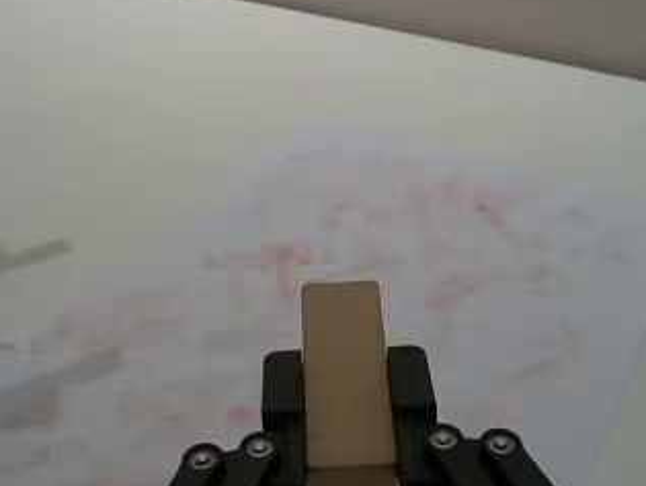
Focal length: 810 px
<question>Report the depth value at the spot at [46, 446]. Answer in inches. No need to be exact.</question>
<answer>roughly 11 in</answer>
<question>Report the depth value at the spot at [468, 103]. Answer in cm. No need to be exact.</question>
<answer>roughly 46 cm</answer>
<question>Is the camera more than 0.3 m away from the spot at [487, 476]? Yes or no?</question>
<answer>no</answer>
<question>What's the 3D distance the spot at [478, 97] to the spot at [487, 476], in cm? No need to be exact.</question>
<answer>roughly 35 cm</answer>
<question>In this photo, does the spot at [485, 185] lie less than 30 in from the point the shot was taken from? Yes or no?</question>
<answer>yes</answer>
